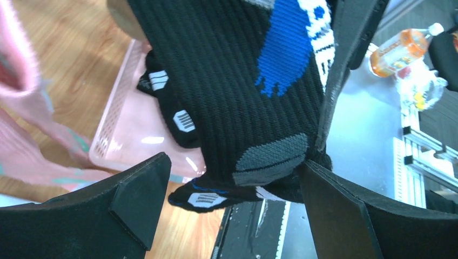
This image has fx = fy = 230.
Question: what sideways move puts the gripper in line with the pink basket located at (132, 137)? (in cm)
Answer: 19.7 centimeters left

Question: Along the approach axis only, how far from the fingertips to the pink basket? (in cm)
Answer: around 19.5 centimeters

